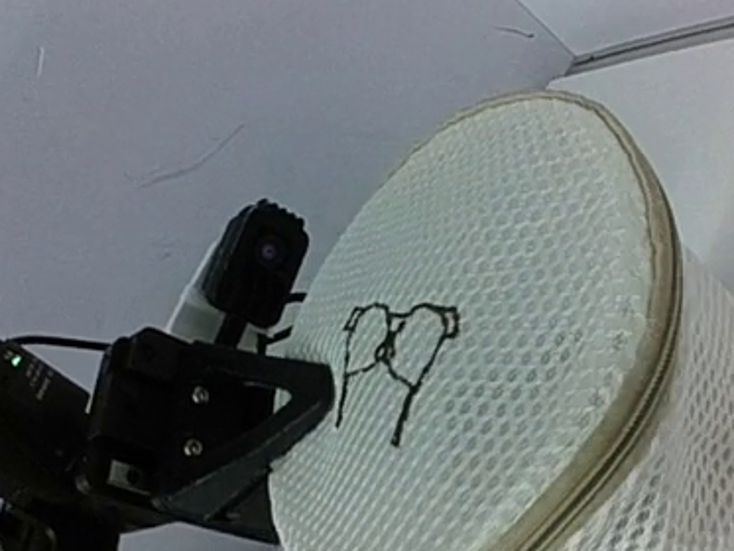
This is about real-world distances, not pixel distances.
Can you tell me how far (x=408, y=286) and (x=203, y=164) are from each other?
0.474 m

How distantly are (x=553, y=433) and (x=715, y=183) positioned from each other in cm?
36.9

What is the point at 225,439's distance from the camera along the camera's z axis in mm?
245

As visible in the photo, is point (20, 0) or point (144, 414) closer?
point (144, 414)

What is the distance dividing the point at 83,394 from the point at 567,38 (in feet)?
2.242

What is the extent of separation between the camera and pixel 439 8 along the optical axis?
71.4 cm

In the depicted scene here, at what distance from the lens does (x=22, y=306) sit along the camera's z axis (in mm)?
584

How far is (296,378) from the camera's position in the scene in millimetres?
224

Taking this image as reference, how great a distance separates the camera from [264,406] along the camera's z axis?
0.257 m

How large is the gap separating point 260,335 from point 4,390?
12.1 centimetres

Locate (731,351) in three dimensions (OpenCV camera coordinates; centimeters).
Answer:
(10.0, 2.0, 16.7)

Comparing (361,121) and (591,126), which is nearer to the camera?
(591,126)

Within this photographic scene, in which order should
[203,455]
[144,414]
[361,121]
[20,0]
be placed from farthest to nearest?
[361,121] → [20,0] → [144,414] → [203,455]

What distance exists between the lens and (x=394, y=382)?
7.56 inches

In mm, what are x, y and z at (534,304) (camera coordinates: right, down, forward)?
(41, 7, 161)

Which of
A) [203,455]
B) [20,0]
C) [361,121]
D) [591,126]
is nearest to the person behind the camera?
[591,126]

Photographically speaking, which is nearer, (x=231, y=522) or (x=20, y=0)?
(x=231, y=522)

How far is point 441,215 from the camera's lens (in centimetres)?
21.5

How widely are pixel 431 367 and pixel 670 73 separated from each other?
0.496 meters

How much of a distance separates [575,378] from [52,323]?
57.0cm

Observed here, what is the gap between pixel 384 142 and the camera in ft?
2.293

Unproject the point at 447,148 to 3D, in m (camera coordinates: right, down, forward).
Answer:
(0.028, -0.045, 0.236)

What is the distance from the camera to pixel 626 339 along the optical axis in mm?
136
